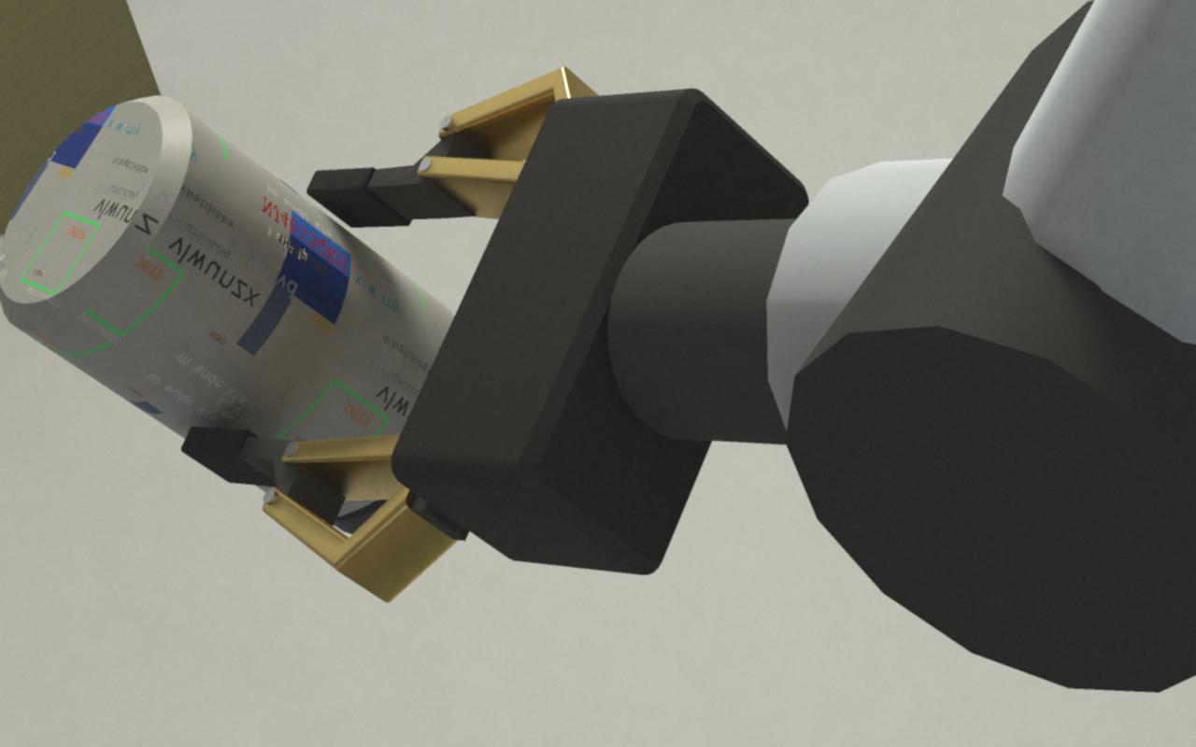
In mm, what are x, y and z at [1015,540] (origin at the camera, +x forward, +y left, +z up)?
(566, -88, -35)

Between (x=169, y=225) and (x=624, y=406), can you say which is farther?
(x=169, y=225)

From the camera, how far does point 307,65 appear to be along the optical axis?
3.027 metres

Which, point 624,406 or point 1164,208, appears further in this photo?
point 624,406

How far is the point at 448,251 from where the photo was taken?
2763 mm

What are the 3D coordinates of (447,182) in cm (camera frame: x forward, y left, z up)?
(78.8, 4.4, 5.6)

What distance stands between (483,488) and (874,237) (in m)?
0.133

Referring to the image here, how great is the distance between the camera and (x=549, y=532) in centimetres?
69.0

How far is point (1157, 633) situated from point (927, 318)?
0.087 meters

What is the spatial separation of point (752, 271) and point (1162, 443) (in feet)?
0.488

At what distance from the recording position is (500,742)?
2.303 metres

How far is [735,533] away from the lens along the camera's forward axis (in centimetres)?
242.5

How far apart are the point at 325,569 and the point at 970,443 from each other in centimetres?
196.3

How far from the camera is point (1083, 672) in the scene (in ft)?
1.921

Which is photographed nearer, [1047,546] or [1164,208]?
[1164,208]

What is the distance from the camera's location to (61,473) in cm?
262.9

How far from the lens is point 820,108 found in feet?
9.259

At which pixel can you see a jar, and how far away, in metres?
(213, 288), 0.779 metres
